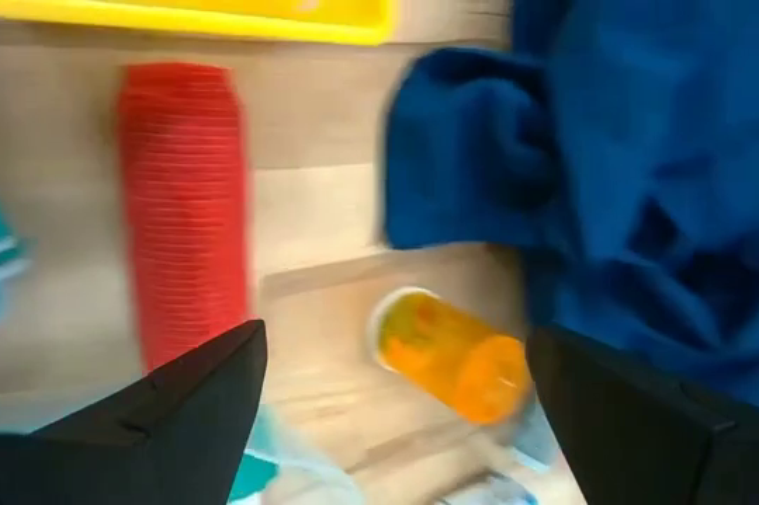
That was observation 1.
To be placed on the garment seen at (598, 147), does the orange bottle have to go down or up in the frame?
up
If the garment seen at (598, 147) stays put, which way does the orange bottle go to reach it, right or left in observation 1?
right
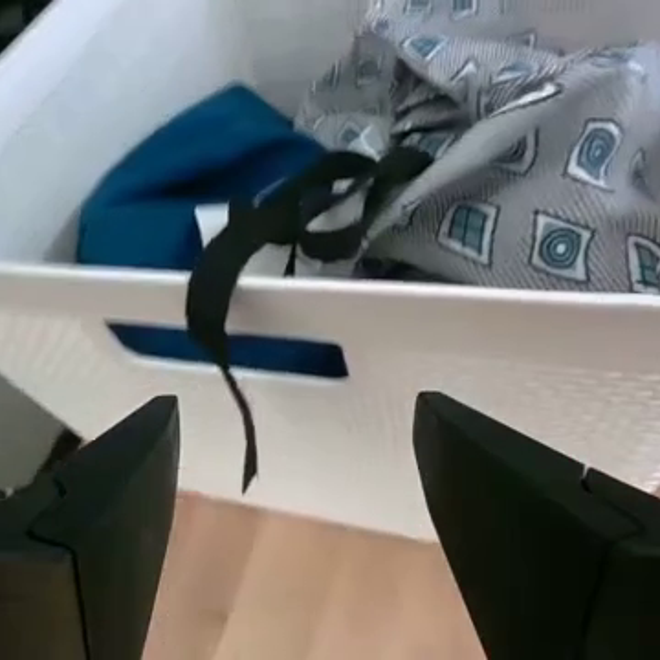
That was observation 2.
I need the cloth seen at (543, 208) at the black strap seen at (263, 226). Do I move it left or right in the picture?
left
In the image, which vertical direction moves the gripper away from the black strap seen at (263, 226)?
down
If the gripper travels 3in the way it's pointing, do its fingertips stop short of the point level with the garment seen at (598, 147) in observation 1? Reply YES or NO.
YES.
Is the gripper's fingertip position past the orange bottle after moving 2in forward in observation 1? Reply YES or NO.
NO.
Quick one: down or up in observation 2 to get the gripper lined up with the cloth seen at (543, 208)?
up
